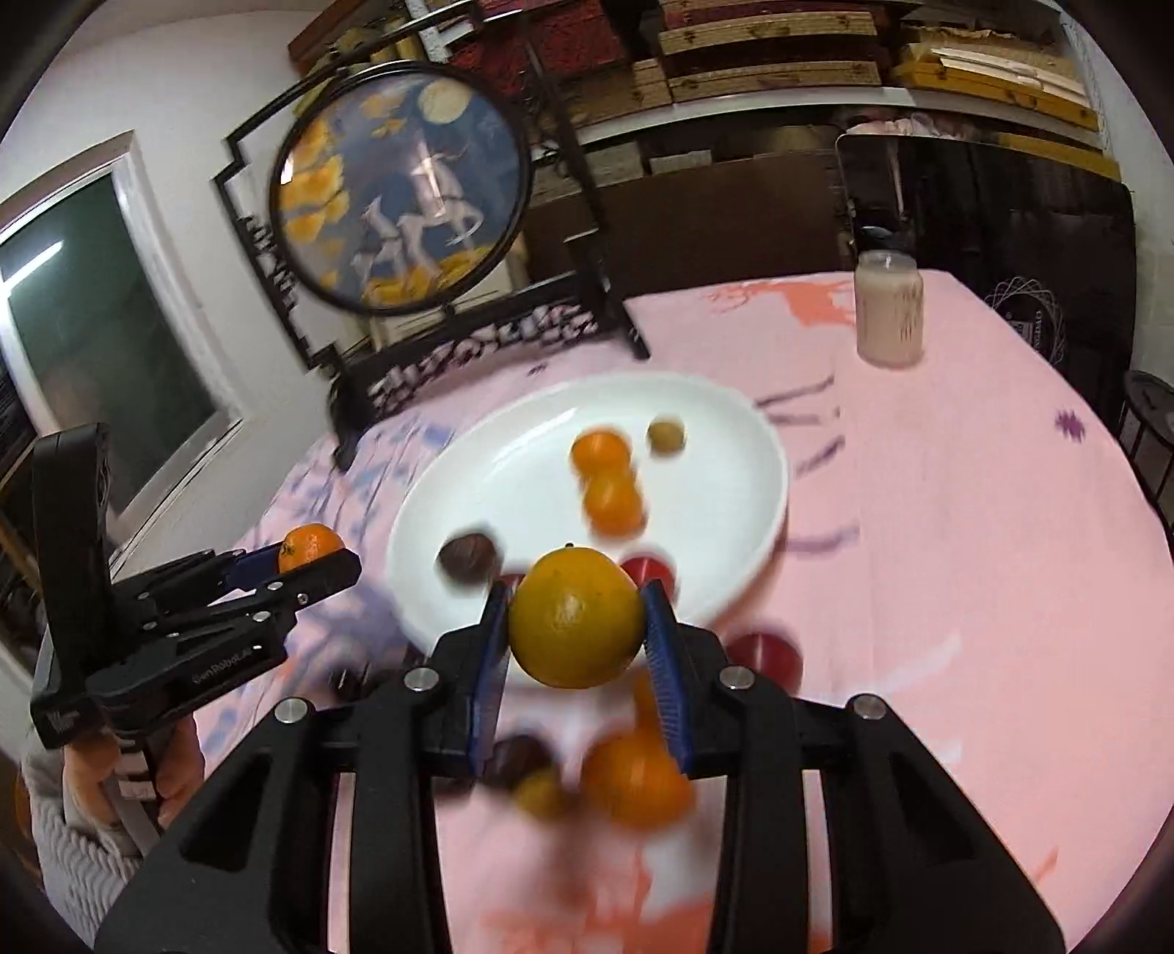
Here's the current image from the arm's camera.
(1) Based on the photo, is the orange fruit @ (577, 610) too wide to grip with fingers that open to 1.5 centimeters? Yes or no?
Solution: Yes
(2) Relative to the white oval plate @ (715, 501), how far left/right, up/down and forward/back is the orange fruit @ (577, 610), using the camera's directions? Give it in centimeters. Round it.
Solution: 8 to the left, 2 down and 16 back
